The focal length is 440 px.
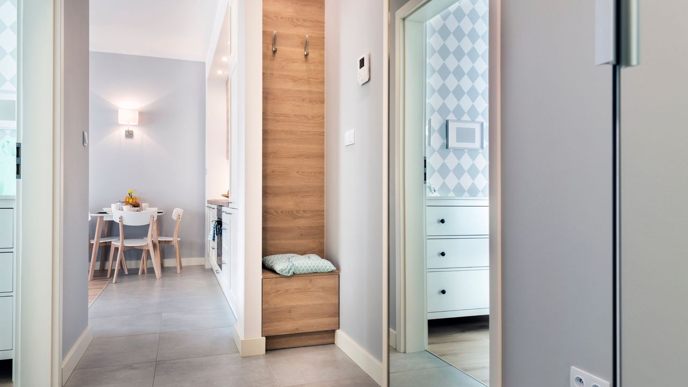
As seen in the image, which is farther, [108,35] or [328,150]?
[108,35]

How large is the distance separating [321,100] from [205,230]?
3693mm

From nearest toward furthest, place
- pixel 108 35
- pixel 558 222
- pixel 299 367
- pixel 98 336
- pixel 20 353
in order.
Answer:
pixel 558 222 < pixel 20 353 < pixel 299 367 < pixel 98 336 < pixel 108 35

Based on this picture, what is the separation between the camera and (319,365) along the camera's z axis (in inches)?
93.4

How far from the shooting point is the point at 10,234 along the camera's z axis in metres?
2.17

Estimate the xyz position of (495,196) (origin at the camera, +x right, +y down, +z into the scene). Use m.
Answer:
(0.47, 0.01, 1.38)

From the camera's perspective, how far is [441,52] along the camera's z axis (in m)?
1.57

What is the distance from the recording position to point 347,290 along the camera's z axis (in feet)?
8.55

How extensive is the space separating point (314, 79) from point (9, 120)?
69.2 inches

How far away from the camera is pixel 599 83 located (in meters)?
1.07

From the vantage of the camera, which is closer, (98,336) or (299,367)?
(299,367)

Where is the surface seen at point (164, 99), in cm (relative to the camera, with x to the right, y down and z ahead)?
(-244, -128, 606)

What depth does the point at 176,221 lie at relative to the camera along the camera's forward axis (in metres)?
5.64

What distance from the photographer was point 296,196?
2982 millimetres

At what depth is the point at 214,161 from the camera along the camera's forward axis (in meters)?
6.00

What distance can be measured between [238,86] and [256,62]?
322 mm

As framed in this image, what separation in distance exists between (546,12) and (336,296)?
198 centimetres

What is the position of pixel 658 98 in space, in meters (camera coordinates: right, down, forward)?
(0.40, -0.12, 0.56)

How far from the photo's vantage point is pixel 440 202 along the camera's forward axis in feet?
5.30

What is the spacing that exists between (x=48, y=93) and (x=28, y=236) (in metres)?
0.64

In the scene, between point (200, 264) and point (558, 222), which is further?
point (200, 264)

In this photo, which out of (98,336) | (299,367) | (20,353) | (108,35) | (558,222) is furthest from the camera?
(108,35)

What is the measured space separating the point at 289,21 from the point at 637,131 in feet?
9.40
